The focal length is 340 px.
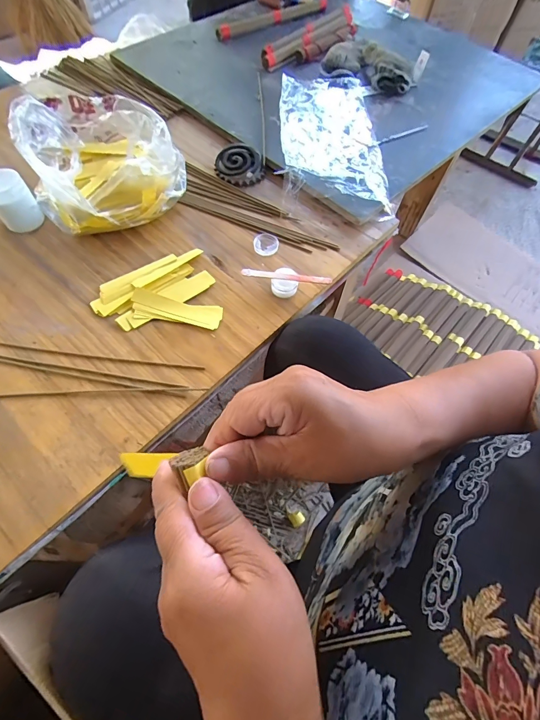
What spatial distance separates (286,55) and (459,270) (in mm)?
733

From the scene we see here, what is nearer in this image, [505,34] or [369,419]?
[369,419]

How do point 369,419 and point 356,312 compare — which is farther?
point 356,312

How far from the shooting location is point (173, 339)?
0.447 m

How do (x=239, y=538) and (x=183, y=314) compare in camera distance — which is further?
(x=183, y=314)

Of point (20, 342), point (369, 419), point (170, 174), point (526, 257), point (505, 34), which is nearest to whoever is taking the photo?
point (369, 419)

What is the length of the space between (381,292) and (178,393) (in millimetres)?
751

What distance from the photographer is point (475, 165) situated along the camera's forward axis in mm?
1275

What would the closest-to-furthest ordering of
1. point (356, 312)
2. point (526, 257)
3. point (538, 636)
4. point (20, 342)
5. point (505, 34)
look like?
point (538, 636), point (20, 342), point (356, 312), point (526, 257), point (505, 34)

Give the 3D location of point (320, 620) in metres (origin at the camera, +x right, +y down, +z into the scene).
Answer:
(0.030, 0.156, 0.206)

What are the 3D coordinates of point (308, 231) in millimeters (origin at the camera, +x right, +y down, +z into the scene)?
(60, -204, 546)

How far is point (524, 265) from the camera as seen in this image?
3.578 feet

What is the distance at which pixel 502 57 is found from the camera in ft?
2.522

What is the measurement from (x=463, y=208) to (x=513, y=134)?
44.2 cm

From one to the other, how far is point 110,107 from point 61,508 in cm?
59.5

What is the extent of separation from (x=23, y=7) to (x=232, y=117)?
5.387 feet

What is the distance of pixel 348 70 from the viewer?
0.709m

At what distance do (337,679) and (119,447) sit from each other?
0.295 m

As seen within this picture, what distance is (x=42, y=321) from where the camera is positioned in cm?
44.7

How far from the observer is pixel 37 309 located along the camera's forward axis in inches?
17.95

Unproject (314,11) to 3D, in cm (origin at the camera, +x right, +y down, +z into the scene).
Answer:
(11.1, -86.1, 85.0)

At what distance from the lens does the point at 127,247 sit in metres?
0.513

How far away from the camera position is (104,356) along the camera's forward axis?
0.427 m
